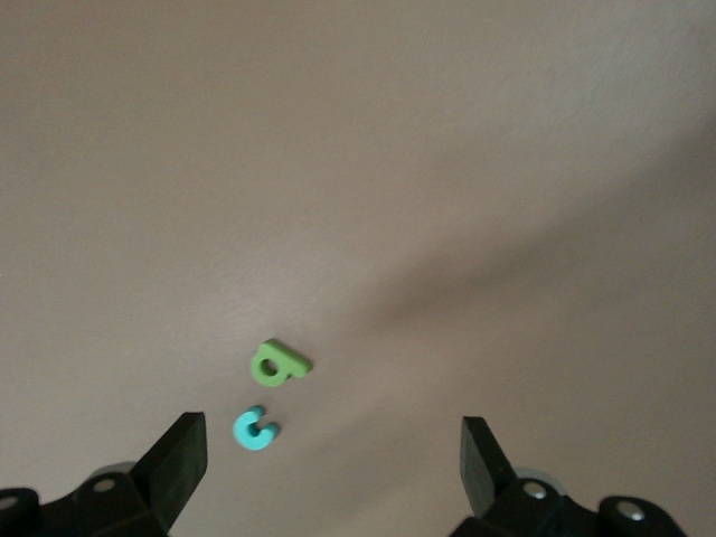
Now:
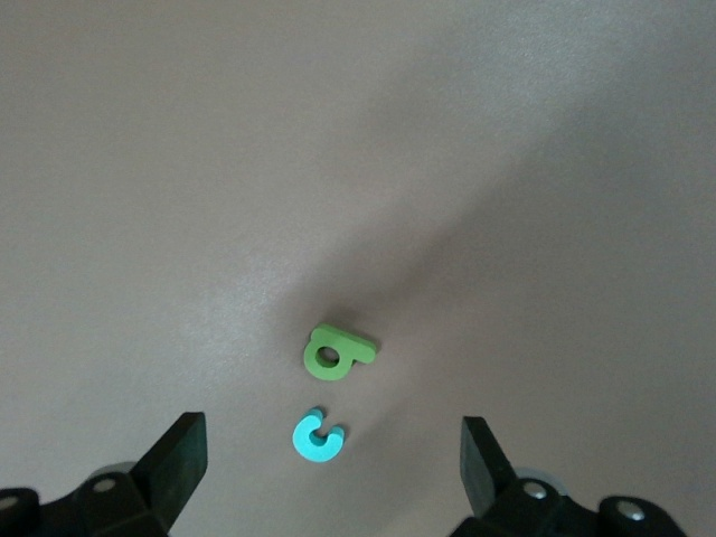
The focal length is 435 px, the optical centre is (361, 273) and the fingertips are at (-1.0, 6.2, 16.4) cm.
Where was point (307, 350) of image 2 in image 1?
[253, 360]
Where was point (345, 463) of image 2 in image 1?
[276, 452]
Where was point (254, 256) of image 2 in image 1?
[226, 279]
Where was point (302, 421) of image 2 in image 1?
[243, 415]
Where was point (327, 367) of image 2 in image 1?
[268, 376]
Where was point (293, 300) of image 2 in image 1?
[251, 318]
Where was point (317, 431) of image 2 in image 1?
[254, 424]
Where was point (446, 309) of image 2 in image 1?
[381, 335]
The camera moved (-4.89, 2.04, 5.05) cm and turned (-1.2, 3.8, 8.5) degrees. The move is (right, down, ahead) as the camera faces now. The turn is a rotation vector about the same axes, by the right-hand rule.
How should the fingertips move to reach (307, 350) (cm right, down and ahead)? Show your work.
Same point in image 1: (253, 360)
Lens distortion: small
Without the rotation = (253, 360) rotated by (1.2, -3.8, -8.5) degrees = (236, 369)
Shift in x = 236 - 307 = -71 px
Pixels from centre = 236 - 361 = -125 px
Depth = (focal length · move right - pixels from centre · move ahead) / shift = (435 · (-4.89) - (-125) · 5.05) / (-71) = (-2127.15 - (-631.25)) / (-71) = -1495.9 / (-71) = 21.1 cm
Right of the camera = (x - centre x) · depth / focal length = (307 - 361) · 21.1 / 435 = -2.6 cm
Down from the camera = (y - centre y) · depth / focal length = (350 - 273) · 21.1 / 435 = 3.7 cm
Offset = (right, down, depth) - fingertips = (-2.6, 3.7, 21.1) - (-1.0, 6.2, 16.4) = (-1.6, -2.5, 4.7) cm
Between the fingers? no
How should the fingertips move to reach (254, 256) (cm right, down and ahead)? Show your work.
Same point in image 1: (226, 279)
Lens distortion: small
Without the rotation = (226, 279) rotated by (1.2, -3.8, -8.5) degrees = (196, 292)
Shift in x = 196 - 254 = -58 px
Pixels from centre = 196 - 361 = -165 px
Depth = (focal length · move right - pixels from centre · move ahead) / shift = (435 · (-4.89) - (-165) · 5.05) / (-58) = (-2127.15 - (-833.25)) / (-58) = -1293.9 / (-58) = 22.3 cm
Right of the camera = (x - centre x) · depth / focal length = (254 - 361) · 22.3 / 435 = -5.5 cm
Down from the camera = (y - centre y) · depth / focal length = (256 - 273) · 22.3 / 435 = -0.9 cm
Offset = (right, down, depth) - fingertips = (-5.5, -0.9, 22.3) - (-1.0, 6.2, 16.4) = (-4.5, -7.1, 5.9) cm
Between the fingers? no
